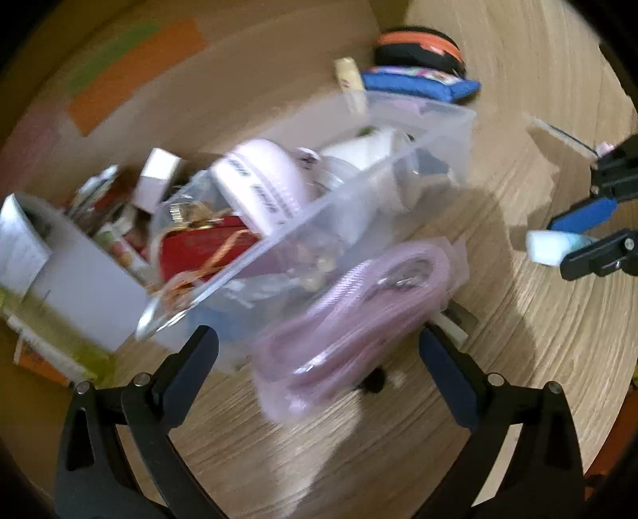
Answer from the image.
**Compute the depth of the point at (393, 270) in camera coordinates.
[A] 8 inches
[B] 4 inches**
[B]

**Distance of the point at (425, 195) from the lens?
[A] 7 inches
[B] 10 inches
[C] 23 inches
[D] 15 inches**
[A]

**I'd like the distance from the camera to the point at (361, 346).
[A] 4 inches
[B] 2 inches**
[A]

**What's the camera's distance to the point at (172, 271)?
[A] 4 inches
[B] 7 inches
[C] 18 inches
[D] 11 inches**
[A]

**Depth estimate for the point at (171, 202), please.
[A] 55 inches
[B] 8 inches
[C] 16 inches
[D] 29 inches**
[B]

